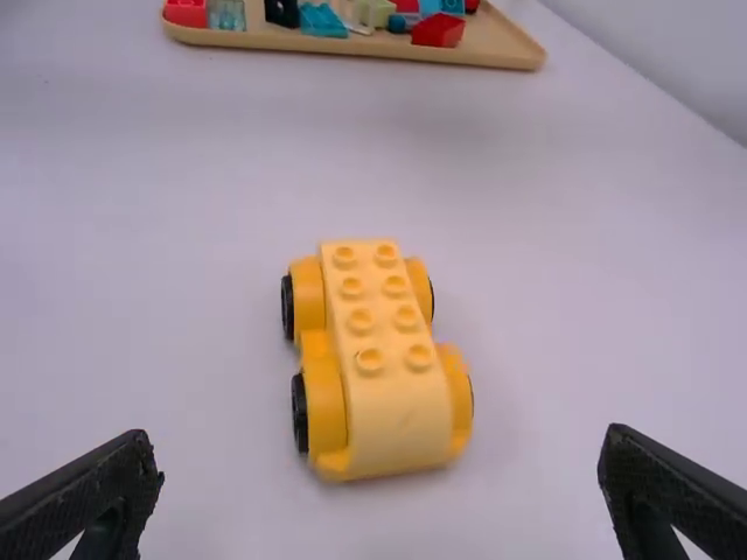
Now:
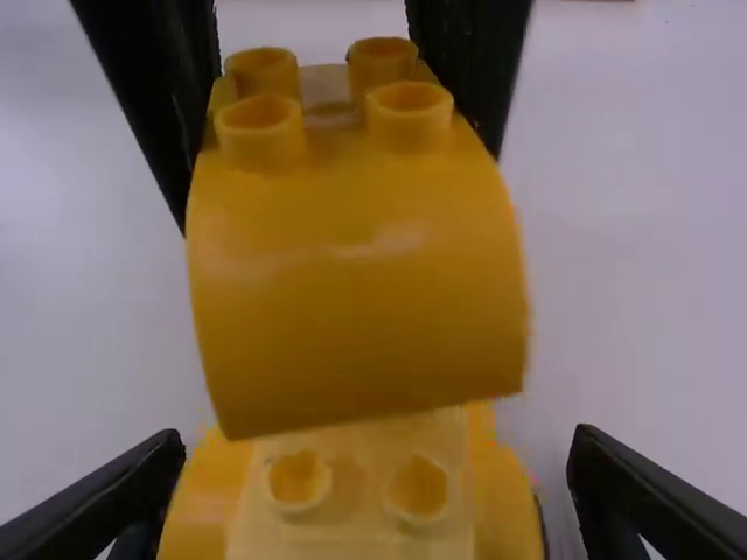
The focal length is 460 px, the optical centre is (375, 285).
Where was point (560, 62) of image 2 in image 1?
[476, 121]
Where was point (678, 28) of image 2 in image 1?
[555, 98]
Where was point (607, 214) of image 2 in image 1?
[503, 227]
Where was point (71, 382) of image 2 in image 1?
[201, 320]
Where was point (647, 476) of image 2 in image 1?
on the gripper
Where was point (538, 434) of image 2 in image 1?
[465, 342]
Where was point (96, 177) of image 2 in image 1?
[169, 197]
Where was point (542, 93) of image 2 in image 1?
[464, 144]
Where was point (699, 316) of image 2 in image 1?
[551, 285]
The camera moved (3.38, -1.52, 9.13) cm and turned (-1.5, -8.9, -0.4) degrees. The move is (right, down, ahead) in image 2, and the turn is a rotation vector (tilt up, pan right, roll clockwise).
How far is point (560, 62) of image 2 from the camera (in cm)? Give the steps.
Same point in image 1: (476, 121)
Lens distortion: small
Corrected for the turn = (476, 121) rotated by (1.5, 8.9, 0.4) degrees = (557, 100)
Disparity in y = 100 − 62 = 38 px
Pixels from centre = 100 − 285 = -185 px
Depth = (focal length × move down − pixels from centre × move ahead) ÷ disparity = (460 × (-1.52) − (-185) × 9.13) ÷ 38 = (-699.2 − (-1689.05)) ÷ 38 = 989.85 ÷ 38 = 26.0 cm
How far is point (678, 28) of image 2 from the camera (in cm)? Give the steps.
Same point in image 1: (555, 98)
Lens distortion: small
Corrected for the turn = (555, 98) rotated by (1.5, 8.9, 0.4) degrees = (648, 70)
Disparity in y = 70 − 28 = 42 px
Pixels from centre = 70 − 285 = -215 px
Depth = (focal length × move down − pixels from centre × move ahead) ÷ disparity = (460 × (-1.52) − (-215) × 9.13) ÷ 42 = (-699.2 − (-1962.95)) ÷ 42 = 1263.75 ÷ 42 = 30.1 cm
